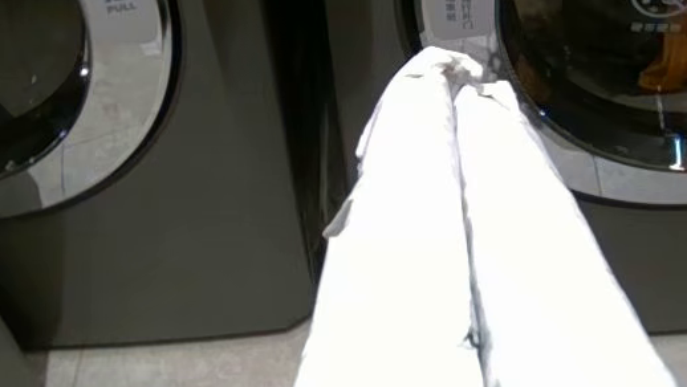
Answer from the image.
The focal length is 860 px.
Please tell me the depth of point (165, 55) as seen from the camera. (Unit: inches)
Approximately 29.3 in
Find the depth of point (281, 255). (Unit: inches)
Approximately 40.1 in
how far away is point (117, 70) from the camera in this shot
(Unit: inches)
Approximately 29.6 in
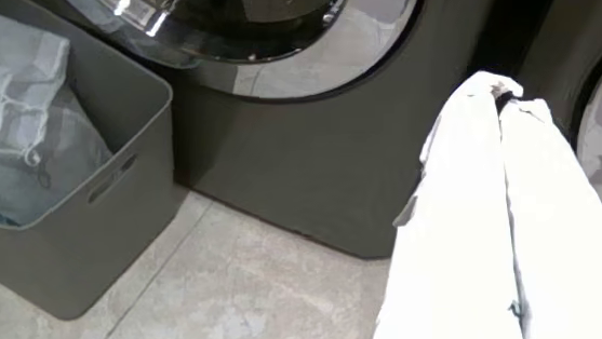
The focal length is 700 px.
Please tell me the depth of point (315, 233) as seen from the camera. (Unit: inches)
Approximately 45.7 in
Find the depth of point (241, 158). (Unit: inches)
Approximately 42.6 in
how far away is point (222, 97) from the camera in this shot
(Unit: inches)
Approximately 38.4 in
